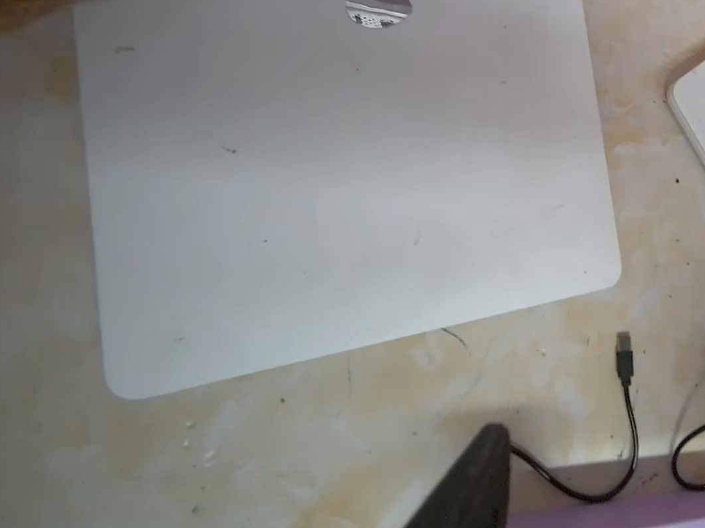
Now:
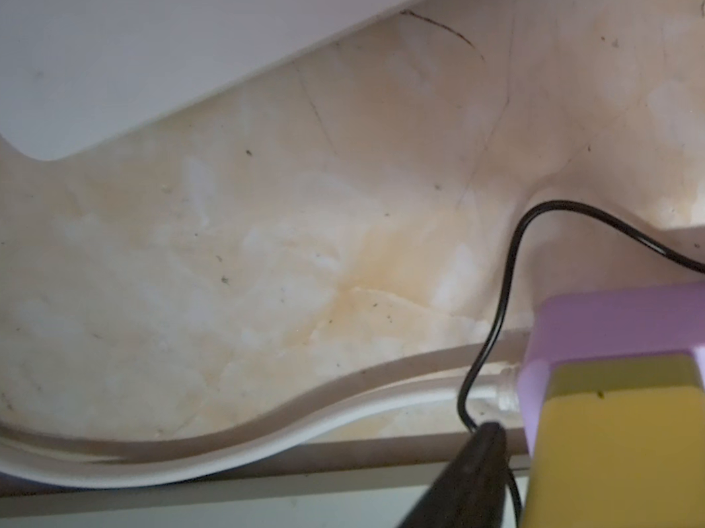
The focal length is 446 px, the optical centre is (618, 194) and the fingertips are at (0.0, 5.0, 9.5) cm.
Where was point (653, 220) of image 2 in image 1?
[546, 461]
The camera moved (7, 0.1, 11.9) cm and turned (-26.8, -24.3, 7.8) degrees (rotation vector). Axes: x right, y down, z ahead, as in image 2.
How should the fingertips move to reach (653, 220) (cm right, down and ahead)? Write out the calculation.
Same point in image 1: (546, 461)
Lens distortion: small
With the camera's turn undone = (546, 461) rotated by (26.8, 24.3, -7.8) degrees = (758, 222)
Parallax in x = 758 − 653 = 105 px
Pixels from centre = 758 − 618 = 140 px
Depth = (focal length × move right − pixels from centre × move ahead) ÷ parallax = (446 × 7 − 140 × 11.9) ÷ 105 = (3122 − 1666) ÷ 105 = 1456 ÷ 105 = 13.9 cm
Right of the camera = (x − centre x) × depth ÷ focal length = (653 − 618) × 13.9 ÷ 446 = 1.1 cm
Down from the camera = (y − centre y) × depth ÷ focal length = (220 − 194) × 13.9 ÷ 446 = 0.8 cm
From the fingertips = (right, down, depth) − fingertips = (1.1, 0.8, 13.9) − (0.0, 5.0, 9.5) = (1.1, -4.2, 4.4) cm
Between the fingers? no
